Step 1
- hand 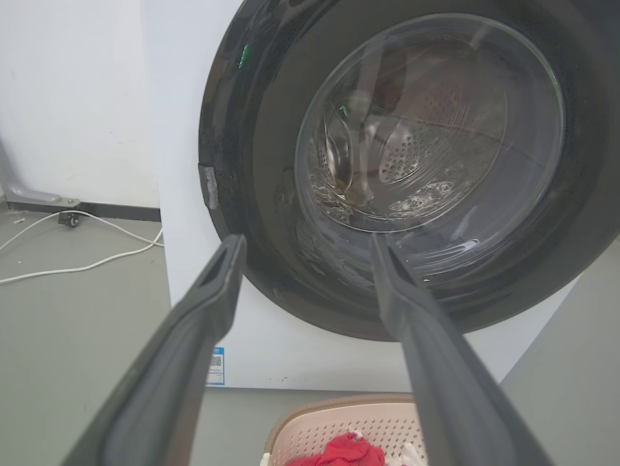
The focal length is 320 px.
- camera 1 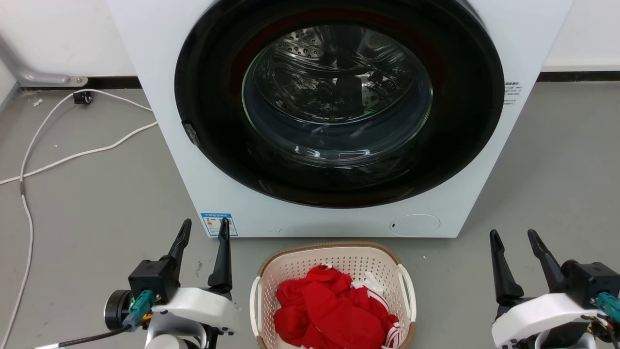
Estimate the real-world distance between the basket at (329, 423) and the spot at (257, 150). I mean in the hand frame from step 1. around 41.9 cm
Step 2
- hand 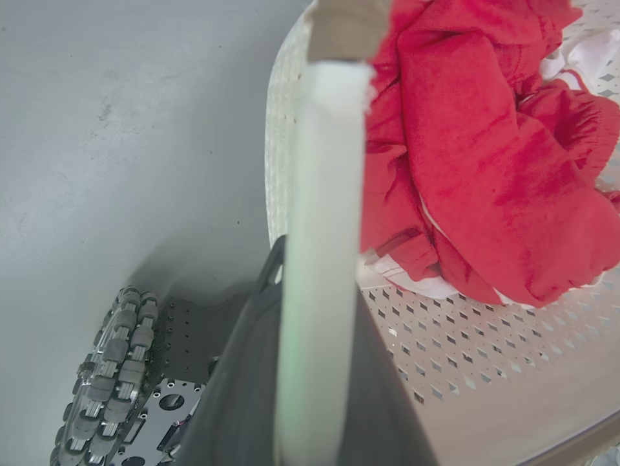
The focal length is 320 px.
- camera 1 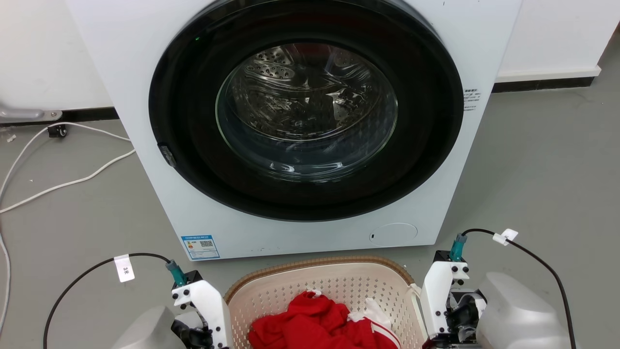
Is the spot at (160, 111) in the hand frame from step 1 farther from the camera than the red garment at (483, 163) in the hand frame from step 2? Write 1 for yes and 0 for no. 1
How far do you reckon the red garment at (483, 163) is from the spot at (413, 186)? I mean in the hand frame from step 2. around 4.5 cm
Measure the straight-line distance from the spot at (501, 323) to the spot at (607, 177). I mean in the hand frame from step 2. around 15.4 cm
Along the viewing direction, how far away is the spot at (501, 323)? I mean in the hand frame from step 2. around 25.3 cm
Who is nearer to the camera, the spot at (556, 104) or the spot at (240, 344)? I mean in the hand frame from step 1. the spot at (556, 104)
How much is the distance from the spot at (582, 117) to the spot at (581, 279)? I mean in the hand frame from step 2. around 11.2 cm
